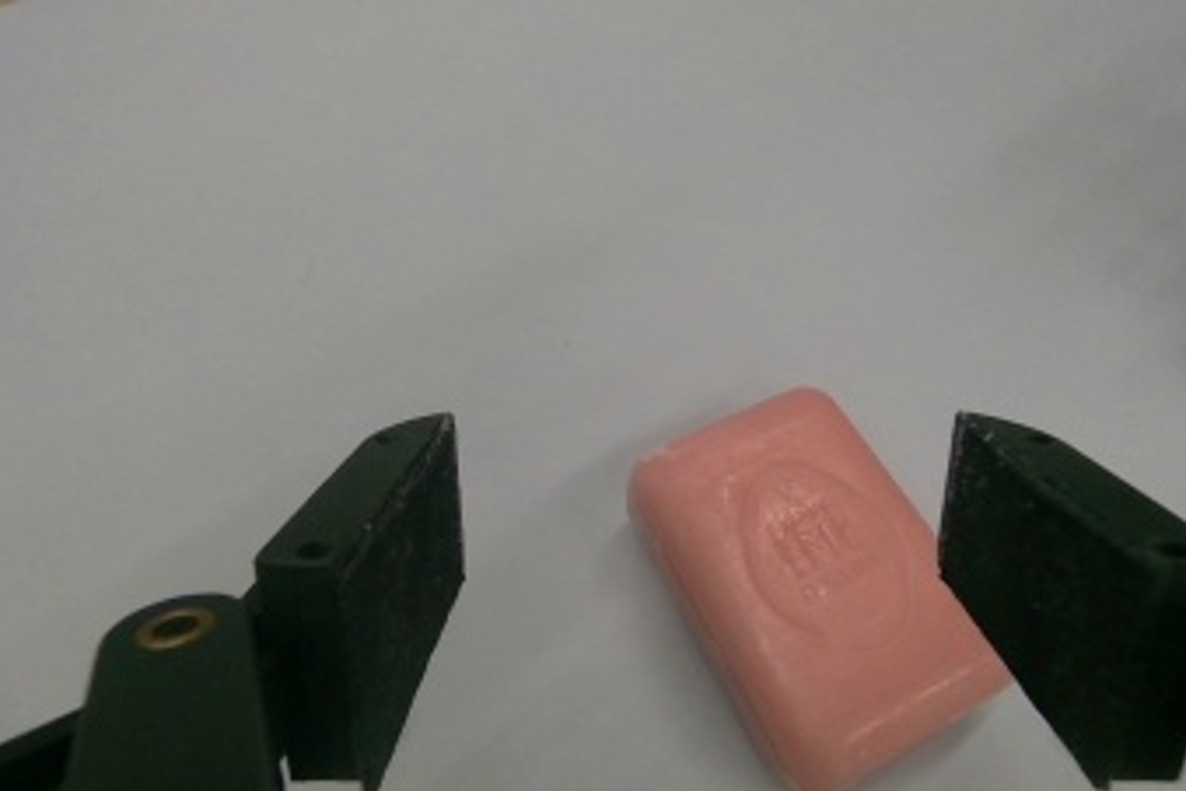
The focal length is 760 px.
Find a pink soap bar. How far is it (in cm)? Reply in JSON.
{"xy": [785, 530], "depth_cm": 15.8}
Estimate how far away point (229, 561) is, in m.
0.18
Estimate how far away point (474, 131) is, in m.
0.26
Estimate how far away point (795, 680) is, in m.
0.14
